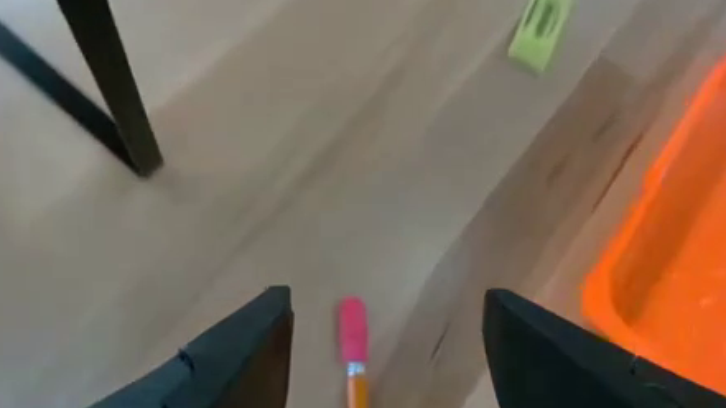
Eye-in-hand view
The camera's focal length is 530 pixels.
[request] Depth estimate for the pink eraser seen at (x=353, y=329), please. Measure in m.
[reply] 0.210 m
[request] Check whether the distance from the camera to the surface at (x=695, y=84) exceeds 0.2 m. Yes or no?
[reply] Yes
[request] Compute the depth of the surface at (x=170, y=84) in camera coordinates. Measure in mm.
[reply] 227 mm
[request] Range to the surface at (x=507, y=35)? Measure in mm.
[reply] 275 mm
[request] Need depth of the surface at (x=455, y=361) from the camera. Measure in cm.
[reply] 21.5 cm
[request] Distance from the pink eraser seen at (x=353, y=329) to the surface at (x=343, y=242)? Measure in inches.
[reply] 1.4 in
